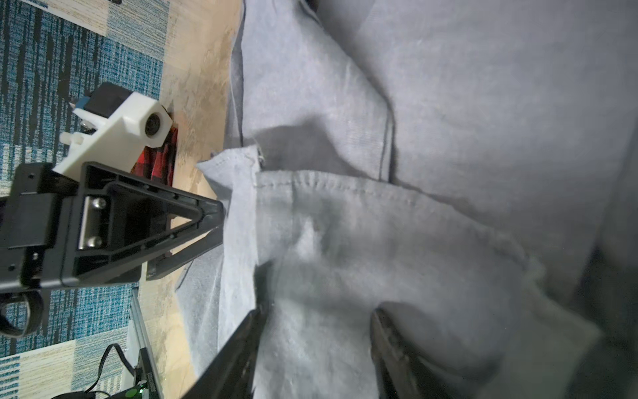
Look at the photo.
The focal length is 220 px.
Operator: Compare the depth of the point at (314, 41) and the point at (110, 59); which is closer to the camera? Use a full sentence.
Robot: Looking at the point at (314, 41) and the point at (110, 59), what sits nearer the lens is the point at (314, 41).
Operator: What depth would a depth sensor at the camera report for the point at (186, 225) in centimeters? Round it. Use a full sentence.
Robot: Seen from the camera, the point at (186, 225) lies at a depth of 15 cm.
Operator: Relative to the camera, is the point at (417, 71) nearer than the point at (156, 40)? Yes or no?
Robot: yes
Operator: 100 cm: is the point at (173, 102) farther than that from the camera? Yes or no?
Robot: no
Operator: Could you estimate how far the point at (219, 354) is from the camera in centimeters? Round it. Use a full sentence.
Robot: As far as I can tell, the point at (219, 354) is 7 cm from the camera.
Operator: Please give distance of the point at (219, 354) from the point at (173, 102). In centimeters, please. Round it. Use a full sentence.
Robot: Measured point to point, the point at (219, 354) and the point at (173, 102) are 46 cm apart.
